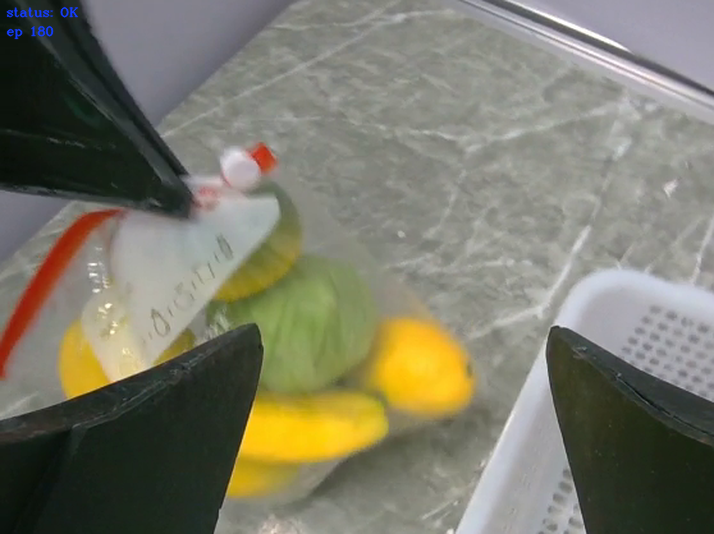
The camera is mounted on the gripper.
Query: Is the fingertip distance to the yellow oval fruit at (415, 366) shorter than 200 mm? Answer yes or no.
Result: Yes.
